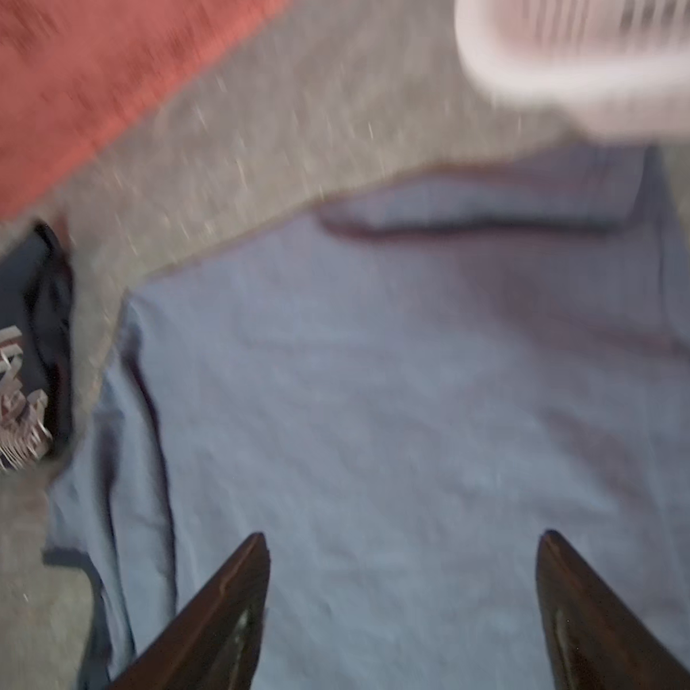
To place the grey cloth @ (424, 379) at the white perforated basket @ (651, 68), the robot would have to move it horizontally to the right in the image.
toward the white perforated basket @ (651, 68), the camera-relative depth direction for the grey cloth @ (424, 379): closer
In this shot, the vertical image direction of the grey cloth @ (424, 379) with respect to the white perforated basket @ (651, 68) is down.
